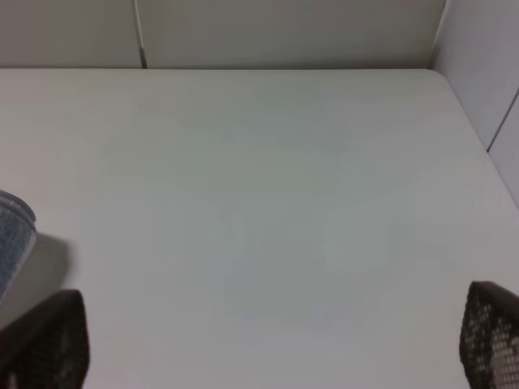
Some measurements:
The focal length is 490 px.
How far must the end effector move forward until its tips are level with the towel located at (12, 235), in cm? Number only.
24.6
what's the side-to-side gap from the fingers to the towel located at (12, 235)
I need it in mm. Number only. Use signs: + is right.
-186
